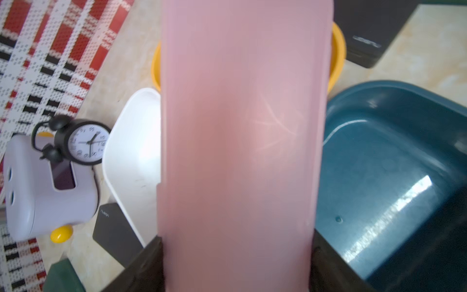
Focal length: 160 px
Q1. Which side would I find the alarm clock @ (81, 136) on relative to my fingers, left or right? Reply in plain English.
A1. My answer: left.

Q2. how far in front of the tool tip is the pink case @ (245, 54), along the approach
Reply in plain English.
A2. 1.3 cm from the fingertips.

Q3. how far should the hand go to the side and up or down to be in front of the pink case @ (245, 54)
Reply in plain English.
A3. That's 0.4 cm to the right and 8.8 cm up.

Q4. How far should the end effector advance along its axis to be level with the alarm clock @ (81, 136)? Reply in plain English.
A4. Around 22.6 cm to go.

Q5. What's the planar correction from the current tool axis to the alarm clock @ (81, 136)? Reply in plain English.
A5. The alignment correction needed for the alarm clock @ (81, 136) in the gripper's frame is 29.8 cm to the left and 4.2 cm down.

